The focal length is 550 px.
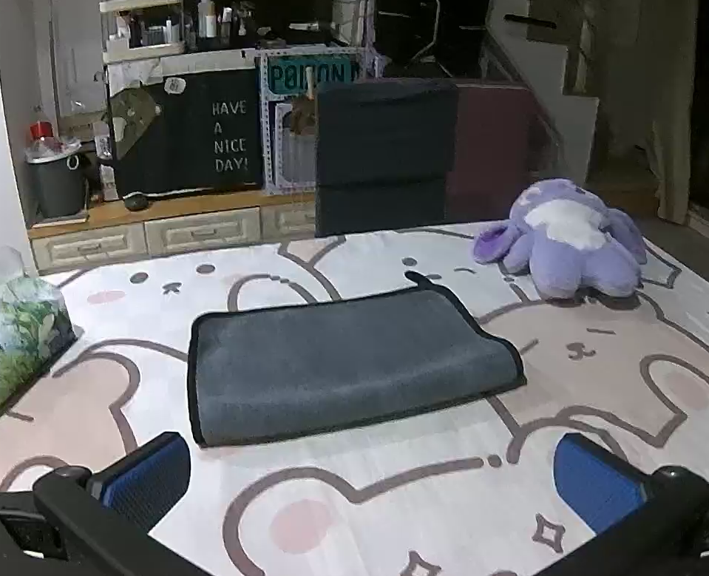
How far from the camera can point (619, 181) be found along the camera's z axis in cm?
271.9

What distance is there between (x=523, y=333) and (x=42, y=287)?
519 mm

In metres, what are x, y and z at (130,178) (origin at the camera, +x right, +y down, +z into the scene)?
(-0.917, -0.452, 2.106)

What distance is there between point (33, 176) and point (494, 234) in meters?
1.98

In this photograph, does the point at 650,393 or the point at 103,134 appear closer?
the point at 650,393

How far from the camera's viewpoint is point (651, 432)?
444 mm

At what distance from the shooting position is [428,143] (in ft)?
4.60

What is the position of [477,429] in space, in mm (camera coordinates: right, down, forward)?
(106, 121, 455)

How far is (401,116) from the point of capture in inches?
52.59

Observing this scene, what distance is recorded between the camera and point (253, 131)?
2142 mm

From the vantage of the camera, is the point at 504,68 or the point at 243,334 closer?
the point at 243,334

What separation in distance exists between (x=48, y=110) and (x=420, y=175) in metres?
1.76

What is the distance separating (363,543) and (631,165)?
124.87 inches

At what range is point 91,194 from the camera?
2.19 metres

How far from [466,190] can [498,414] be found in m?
1.79

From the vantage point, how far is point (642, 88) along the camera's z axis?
9.124 feet

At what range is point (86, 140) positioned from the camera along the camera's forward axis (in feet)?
7.04

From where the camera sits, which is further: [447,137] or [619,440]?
[447,137]

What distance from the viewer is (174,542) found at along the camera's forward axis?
0.35 m

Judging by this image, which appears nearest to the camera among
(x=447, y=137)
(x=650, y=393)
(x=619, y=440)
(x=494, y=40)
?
(x=619, y=440)

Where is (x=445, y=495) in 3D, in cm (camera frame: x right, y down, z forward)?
(6.8, 15.7, 39.5)

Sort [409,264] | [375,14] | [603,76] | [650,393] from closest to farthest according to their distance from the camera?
[650,393] → [409,264] → [375,14] → [603,76]

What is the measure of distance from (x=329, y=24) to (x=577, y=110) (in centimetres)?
122.0
